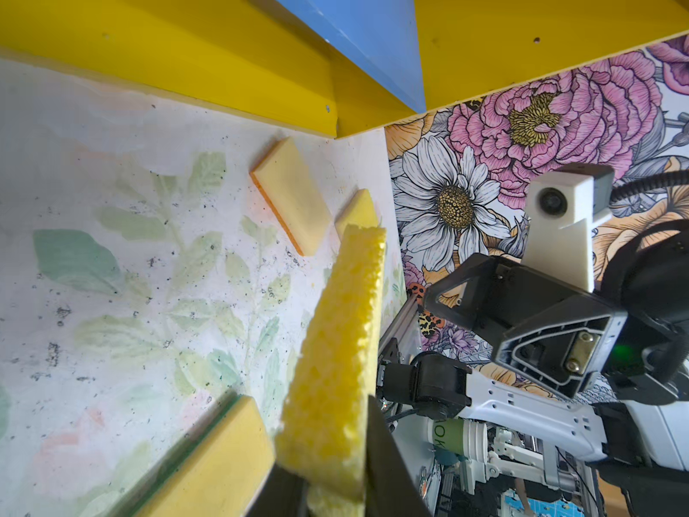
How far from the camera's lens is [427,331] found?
2.745 feet

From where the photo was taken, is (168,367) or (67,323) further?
(168,367)

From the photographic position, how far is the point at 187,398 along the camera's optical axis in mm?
228

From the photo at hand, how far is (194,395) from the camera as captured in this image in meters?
0.234

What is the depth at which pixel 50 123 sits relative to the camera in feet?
0.534

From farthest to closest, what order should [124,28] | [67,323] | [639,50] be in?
[639,50] → [124,28] → [67,323]

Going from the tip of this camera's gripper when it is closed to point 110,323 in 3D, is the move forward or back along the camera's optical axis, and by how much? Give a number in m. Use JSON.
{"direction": "forward", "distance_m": 0.090}

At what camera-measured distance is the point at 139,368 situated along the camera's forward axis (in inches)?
7.86

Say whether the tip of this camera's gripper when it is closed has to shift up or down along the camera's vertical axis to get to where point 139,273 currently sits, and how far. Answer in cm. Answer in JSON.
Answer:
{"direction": "up", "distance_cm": 3.8}

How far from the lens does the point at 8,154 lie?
0.148 m

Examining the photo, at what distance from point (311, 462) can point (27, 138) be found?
218mm

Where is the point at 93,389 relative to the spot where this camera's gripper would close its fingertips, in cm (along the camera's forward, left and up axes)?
(8.1, 15.1, -2.7)

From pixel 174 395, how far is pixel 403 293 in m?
0.571

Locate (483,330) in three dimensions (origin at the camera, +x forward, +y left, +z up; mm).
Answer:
(258, -122, -59)

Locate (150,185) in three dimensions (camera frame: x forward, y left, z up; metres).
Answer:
(0.210, 0.143, 0.051)

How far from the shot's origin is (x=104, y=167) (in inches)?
7.30

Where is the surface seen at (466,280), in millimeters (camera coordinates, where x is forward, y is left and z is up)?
(239, -99, -16)

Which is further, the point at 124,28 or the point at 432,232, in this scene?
the point at 432,232

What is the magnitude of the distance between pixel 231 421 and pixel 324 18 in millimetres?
278

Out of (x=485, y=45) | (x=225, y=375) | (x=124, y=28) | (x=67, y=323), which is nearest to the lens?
(x=67, y=323)

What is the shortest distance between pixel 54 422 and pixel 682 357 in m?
0.442

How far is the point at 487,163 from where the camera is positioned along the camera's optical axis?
2.201ft

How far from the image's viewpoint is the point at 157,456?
20.8 cm

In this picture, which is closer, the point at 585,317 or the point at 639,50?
the point at 585,317

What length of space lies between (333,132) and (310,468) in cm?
43.4

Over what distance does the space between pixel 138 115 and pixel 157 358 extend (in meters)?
0.165

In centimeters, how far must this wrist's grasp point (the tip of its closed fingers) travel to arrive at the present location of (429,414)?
46.0
